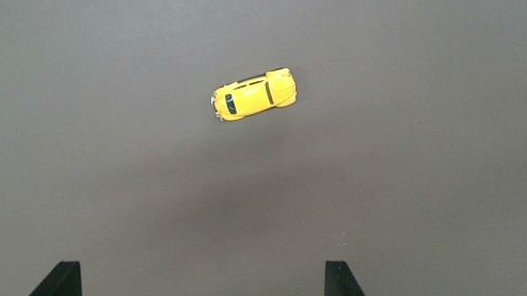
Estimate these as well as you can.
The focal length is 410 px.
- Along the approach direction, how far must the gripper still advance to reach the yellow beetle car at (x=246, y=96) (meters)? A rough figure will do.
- about 0.36 meters
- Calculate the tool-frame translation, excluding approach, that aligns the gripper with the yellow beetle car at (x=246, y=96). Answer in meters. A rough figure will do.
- right: 0.03 meters and up: 0.05 meters
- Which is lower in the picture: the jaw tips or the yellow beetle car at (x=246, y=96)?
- the jaw tips
